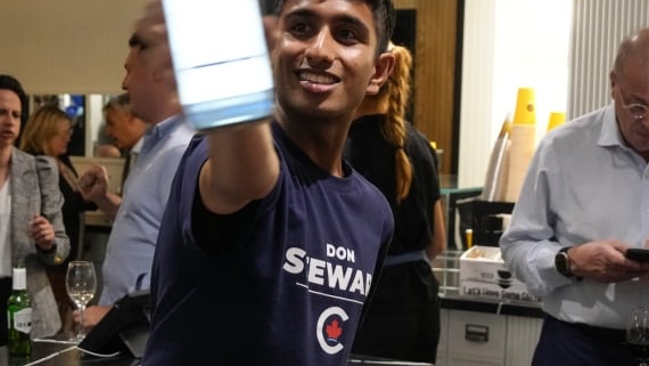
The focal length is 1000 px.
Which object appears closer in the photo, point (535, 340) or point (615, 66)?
point (615, 66)

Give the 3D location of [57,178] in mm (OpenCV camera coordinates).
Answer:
(-1075, -18, 4052)

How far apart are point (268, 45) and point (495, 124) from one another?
5383mm

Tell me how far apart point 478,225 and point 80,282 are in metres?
1.68

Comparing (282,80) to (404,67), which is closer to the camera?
(282,80)

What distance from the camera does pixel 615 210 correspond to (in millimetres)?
2490

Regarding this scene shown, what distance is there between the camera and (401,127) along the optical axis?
317cm

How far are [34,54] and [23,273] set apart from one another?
625cm

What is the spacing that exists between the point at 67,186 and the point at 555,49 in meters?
3.11

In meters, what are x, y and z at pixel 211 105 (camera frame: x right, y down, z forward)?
(-0.08, -0.06, 0.72)

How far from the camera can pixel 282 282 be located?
4.09ft

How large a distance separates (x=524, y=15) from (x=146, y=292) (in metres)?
4.36

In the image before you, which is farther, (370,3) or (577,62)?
(577,62)

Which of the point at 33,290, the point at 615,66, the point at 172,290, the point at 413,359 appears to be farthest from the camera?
the point at 33,290

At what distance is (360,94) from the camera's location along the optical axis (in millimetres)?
1441

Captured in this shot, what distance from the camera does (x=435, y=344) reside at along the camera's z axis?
326cm

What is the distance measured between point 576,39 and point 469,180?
115 inches

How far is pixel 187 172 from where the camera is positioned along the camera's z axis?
117cm

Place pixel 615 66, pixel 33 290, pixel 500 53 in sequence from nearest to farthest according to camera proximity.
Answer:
pixel 615 66 → pixel 33 290 → pixel 500 53

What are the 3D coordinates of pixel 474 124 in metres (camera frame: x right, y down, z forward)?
(0.91, -0.35, 6.02)

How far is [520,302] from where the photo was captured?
3479 mm

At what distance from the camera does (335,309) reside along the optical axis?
133cm

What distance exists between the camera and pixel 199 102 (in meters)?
0.72
